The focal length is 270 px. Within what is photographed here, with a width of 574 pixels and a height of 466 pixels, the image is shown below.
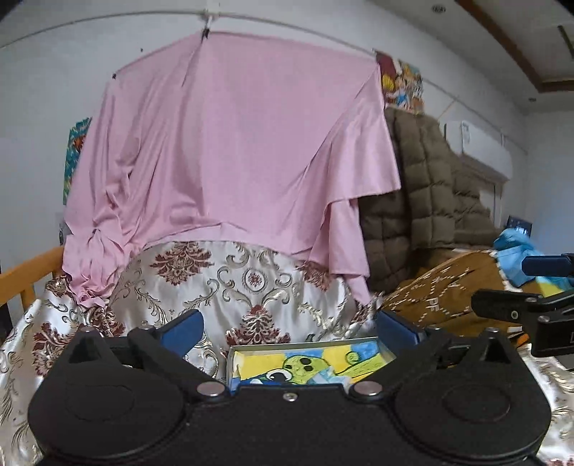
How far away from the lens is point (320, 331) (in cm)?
60.7

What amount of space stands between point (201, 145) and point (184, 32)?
59.0 cm

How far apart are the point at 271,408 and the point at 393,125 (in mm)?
920

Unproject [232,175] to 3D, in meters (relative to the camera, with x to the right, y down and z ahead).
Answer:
(-0.210, -0.261, 0.937)

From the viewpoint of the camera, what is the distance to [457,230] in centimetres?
71.8

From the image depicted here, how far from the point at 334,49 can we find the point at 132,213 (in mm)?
1184

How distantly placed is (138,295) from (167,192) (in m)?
0.497

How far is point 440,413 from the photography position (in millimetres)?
44

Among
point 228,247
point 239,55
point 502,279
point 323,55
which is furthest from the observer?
point 323,55

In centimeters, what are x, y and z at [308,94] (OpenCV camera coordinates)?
(7.9, -64.9, 100.9)

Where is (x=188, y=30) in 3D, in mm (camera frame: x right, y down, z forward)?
(-445, -948, 821)

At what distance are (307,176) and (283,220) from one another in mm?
202

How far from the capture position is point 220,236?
731 millimetres

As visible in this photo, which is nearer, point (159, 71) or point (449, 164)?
point (449, 164)

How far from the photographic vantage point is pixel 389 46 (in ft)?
3.798

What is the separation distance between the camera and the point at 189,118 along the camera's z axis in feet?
2.843

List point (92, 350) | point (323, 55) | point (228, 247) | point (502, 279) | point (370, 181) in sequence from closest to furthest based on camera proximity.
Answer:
point (92, 350) → point (502, 279) → point (228, 247) → point (370, 181) → point (323, 55)

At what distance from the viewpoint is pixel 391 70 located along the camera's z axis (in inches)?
45.55

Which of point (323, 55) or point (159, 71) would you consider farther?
point (323, 55)

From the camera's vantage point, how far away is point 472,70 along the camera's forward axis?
144.7 cm

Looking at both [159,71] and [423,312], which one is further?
[159,71]

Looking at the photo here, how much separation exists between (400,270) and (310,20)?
1258mm

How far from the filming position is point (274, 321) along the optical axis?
580mm
